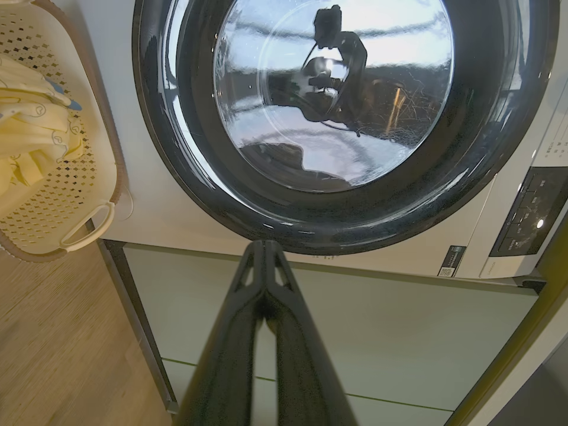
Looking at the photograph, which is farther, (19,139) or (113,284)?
(113,284)

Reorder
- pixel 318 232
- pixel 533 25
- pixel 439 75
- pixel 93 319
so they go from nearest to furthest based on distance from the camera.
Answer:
1. pixel 533 25
2. pixel 439 75
3. pixel 318 232
4. pixel 93 319

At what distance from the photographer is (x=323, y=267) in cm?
52.0

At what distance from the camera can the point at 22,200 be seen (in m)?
0.40

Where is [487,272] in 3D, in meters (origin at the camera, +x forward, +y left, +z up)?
(0.471, -0.320, -0.094)

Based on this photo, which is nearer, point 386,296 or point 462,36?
point 462,36

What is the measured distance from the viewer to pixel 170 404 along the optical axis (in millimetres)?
1018

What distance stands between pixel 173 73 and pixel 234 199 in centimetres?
19.5

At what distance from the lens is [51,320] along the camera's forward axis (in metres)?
0.51

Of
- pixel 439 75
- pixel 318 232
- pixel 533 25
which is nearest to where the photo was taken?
pixel 533 25

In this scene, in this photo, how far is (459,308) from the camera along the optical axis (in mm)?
513

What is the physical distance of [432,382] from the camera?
2.084 feet

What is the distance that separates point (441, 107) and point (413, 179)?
9.7 cm

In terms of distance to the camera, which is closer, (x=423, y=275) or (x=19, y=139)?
(x=19, y=139)

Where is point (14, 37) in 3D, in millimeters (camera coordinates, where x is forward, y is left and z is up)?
(322, 342, 224)

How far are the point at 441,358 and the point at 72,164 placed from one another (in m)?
0.77

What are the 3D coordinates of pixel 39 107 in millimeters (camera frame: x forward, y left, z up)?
(313, 291, 125)

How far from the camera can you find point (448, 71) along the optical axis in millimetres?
346

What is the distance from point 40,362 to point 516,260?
0.84m

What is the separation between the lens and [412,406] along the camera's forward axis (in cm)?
69.7

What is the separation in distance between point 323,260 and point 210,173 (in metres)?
0.24

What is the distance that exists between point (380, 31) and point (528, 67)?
0.16m

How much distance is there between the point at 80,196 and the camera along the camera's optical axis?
44.5 cm
